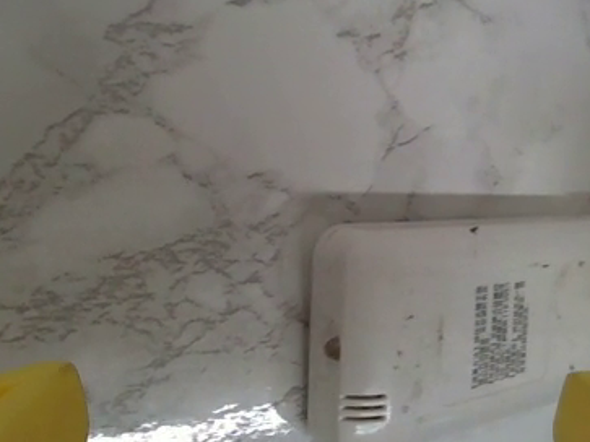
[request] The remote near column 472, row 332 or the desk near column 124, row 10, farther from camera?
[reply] the remote
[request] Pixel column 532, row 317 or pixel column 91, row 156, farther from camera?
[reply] pixel column 532, row 317
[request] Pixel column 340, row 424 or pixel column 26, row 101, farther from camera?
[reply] pixel column 340, row 424
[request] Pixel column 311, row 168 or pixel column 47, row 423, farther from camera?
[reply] pixel column 311, row 168
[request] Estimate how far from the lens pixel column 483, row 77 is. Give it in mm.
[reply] 175 millimetres
